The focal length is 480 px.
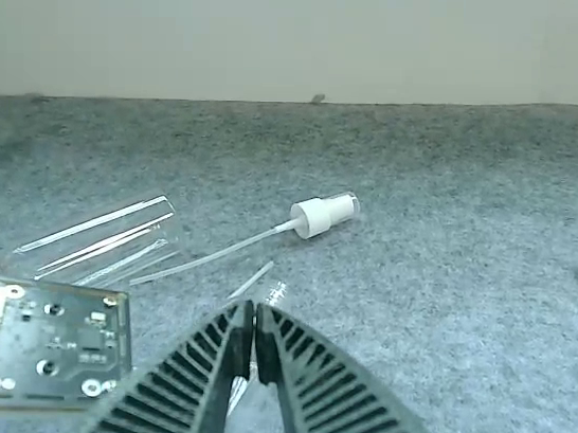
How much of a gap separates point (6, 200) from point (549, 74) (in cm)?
45.0

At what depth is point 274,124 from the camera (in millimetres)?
415

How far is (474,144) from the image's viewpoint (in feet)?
1.268

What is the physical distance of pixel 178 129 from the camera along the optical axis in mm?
408

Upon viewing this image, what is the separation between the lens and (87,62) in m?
0.440

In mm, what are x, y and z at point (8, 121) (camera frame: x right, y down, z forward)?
(-245, -83, 419)

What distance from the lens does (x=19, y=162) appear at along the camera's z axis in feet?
1.211

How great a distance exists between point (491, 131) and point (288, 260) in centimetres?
22.8

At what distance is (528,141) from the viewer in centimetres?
39.0

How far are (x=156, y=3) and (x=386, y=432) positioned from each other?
1.337ft

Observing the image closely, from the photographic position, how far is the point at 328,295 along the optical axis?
0.265m

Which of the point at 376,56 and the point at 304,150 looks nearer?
the point at 304,150

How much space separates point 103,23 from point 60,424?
33.6 centimetres

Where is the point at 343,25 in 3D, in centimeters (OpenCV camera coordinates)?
(4.6, -16.1, 40.6)

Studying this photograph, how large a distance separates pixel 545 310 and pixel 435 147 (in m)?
0.166

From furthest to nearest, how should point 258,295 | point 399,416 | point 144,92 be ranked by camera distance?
1. point 144,92
2. point 258,295
3. point 399,416

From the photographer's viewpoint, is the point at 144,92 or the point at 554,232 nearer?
the point at 554,232

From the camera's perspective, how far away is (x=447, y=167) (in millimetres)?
363

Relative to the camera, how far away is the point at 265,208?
32.7 centimetres

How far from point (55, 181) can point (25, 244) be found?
67mm

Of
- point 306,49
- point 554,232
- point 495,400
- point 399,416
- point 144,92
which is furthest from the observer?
point 144,92

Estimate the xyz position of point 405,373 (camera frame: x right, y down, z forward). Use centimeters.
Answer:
(5.6, 7.5, 22.9)

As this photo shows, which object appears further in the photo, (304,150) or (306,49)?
(306,49)
